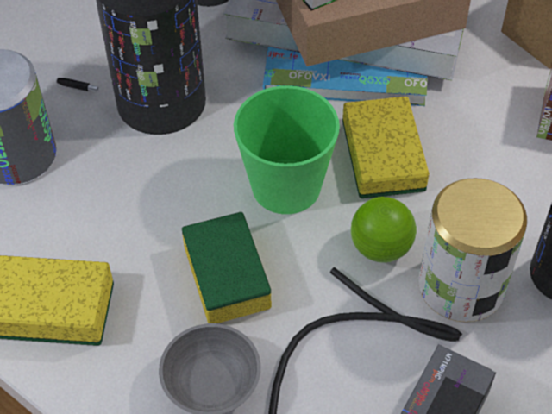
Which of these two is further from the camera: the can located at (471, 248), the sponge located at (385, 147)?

That's the sponge.

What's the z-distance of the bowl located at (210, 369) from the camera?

Depth: 84.9 cm.

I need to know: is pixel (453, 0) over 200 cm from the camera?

No

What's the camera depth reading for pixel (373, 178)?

About 93.5 cm from the camera.

